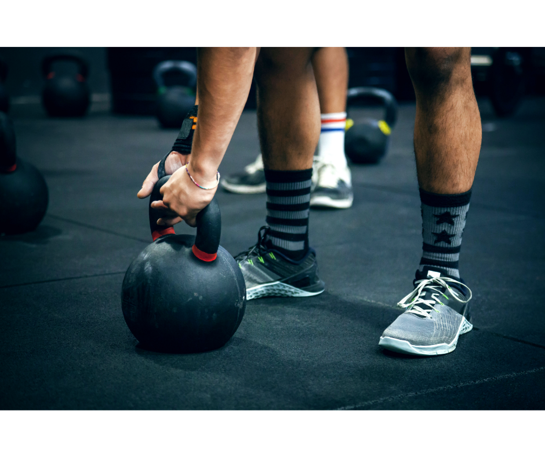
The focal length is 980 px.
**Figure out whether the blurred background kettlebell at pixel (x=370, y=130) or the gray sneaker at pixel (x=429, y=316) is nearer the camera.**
The gray sneaker.

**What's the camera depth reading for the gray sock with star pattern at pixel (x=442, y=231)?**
1.73 m.

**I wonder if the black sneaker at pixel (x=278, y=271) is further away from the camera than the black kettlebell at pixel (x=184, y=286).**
Yes.

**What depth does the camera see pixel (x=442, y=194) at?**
1.71 m.

